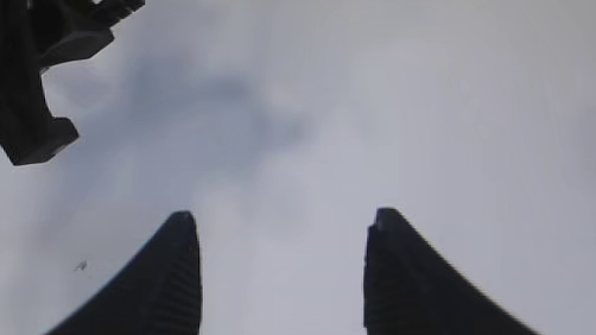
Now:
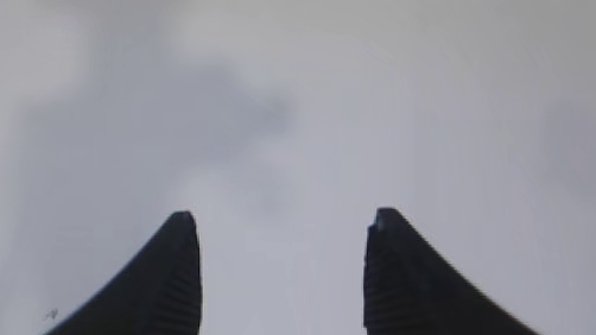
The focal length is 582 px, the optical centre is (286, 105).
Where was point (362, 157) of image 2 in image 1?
[366, 117]
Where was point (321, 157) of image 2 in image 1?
[326, 118]
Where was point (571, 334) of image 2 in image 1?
[570, 282]
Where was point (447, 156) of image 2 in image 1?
[447, 115]
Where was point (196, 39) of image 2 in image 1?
[205, 9]
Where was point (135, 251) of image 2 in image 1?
[152, 206]
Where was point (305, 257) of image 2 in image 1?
[312, 211]
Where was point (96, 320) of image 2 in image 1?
on the gripper
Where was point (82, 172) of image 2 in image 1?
[101, 134]
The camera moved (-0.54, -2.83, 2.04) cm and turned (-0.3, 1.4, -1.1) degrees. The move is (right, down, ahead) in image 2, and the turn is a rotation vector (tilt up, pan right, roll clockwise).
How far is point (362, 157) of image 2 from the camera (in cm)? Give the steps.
In image 1: (366, 117)
Lens distortion: small
Without the rotation = (366, 117) rotated by (0.3, -1.4, 1.1) degrees = (351, 115)
Disparity in y = 115 - 157 = -42 px
Pixels from centre = 115 - 105 = 10 px
Depth = (focal length * move down - pixels from centre * move ahead) / disparity = (582 * (-2.83) - 10 * 2.04) / (-42) = (-1647.06 - 20.4) / (-42) = -1667.46 / (-42) = 39.7 cm
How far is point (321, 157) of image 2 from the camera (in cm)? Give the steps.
In image 1: (326, 118)
Lens distortion: small
Without the rotation = (326, 118) rotated by (0.3, -1.4, 1.1) degrees = (312, 116)
Disparity in y = 116 - 157 = -41 px
Pixels from centre = 116 - 105 = 11 px
Depth = (focal length * move down - pixels from centre * move ahead) / disparity = (582 * (-2.83) - 11 * 2.04) / (-41) = (-1647.06 - 22.44) / (-41) = -1669.5 / (-41) = 40.7 cm
